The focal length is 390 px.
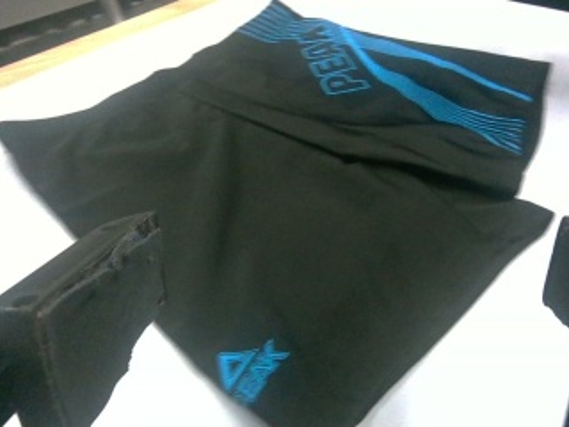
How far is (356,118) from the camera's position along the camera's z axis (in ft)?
1.013

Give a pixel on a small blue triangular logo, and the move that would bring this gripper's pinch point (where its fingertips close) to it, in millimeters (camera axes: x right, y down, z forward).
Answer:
(248, 369), offset (-36, 63, 65)

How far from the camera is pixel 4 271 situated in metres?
0.236

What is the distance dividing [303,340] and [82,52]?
470 mm

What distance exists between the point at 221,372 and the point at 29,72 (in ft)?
1.449

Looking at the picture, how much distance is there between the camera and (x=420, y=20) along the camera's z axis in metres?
0.458

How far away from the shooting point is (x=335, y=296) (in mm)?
205

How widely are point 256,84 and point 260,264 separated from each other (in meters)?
0.198

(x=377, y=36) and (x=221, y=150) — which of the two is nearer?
(x=221, y=150)

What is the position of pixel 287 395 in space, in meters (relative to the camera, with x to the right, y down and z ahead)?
(0.001, 0.078, 0.165)

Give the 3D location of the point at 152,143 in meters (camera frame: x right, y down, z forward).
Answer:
(-0.101, -0.054, 0.306)

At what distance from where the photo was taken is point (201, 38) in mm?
452

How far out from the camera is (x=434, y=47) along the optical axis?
0.397m

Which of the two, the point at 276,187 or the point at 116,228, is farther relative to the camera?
the point at 276,187

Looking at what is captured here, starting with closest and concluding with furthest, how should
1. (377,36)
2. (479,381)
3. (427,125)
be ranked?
1. (479,381)
2. (427,125)
3. (377,36)

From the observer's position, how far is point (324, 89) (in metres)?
0.349

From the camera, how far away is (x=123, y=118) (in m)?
0.330
